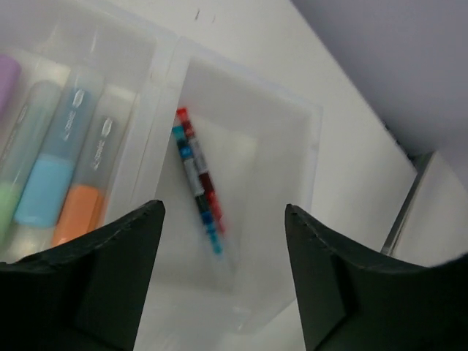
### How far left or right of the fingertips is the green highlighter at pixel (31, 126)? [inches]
From here, 5.0 in to the left.

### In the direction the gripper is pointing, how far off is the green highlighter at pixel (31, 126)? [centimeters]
Approx. 6.3 cm.

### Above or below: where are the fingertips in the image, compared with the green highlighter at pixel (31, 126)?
The fingertips appear below the green highlighter at pixel (31, 126) in the image.

